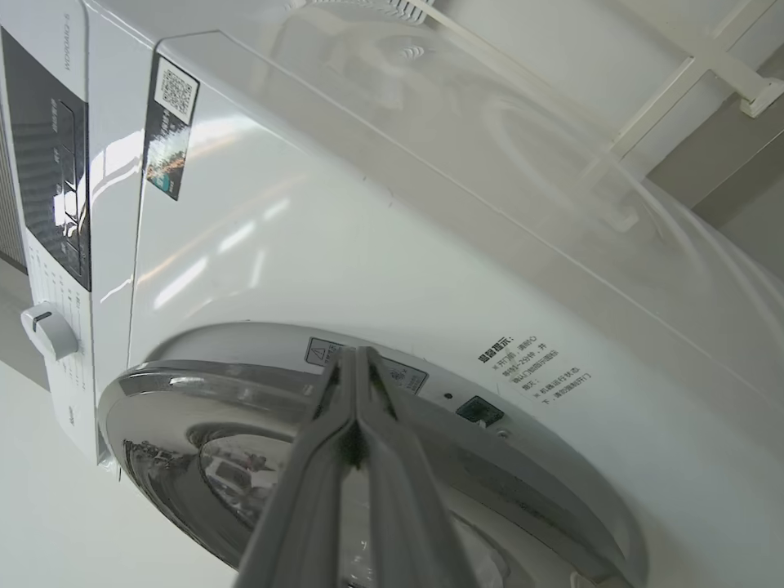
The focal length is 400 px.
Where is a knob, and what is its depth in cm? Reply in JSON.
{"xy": [48, 331], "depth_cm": 32.7}
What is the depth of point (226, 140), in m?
0.176
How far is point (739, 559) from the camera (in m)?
0.193
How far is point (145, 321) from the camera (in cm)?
27.8
